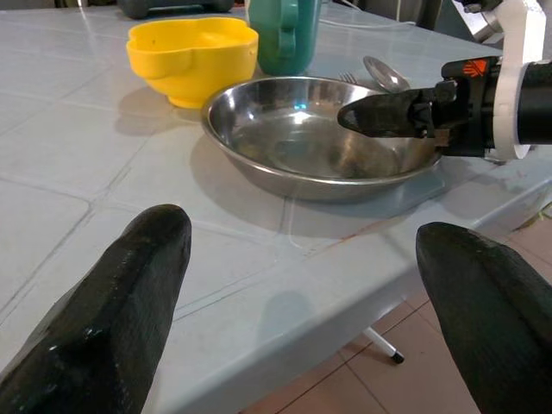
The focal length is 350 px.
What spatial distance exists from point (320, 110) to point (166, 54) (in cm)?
12.5

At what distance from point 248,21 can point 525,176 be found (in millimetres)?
286

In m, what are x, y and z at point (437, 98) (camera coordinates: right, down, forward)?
(0.093, -0.063, 0.209)

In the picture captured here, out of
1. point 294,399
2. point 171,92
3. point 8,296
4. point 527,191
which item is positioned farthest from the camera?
point 294,399

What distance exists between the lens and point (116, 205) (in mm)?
201

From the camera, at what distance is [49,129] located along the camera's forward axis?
27.0 cm

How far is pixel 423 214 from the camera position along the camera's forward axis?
0.206 m

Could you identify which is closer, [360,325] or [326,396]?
[360,325]

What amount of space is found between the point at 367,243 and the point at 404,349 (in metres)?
0.881

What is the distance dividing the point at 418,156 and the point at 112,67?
343 millimetres

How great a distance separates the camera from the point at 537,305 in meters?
0.060

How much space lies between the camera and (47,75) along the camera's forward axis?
364 millimetres

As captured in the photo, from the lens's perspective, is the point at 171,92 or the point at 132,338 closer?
the point at 132,338

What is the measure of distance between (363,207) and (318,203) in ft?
0.088

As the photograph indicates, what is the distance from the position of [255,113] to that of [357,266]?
156 mm

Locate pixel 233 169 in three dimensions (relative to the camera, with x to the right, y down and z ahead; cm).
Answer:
(-3.2, -2.4, 23.5)

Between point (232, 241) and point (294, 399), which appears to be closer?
point (232, 241)

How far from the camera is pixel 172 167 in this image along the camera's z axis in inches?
9.22

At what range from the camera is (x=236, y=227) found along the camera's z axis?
192 mm

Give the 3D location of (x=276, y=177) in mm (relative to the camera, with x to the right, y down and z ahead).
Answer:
(-3, -16, 197)

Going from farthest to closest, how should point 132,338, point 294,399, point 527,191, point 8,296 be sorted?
point 294,399
point 527,191
point 8,296
point 132,338

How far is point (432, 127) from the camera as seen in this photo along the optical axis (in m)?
0.217

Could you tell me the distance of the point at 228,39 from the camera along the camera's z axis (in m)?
0.349
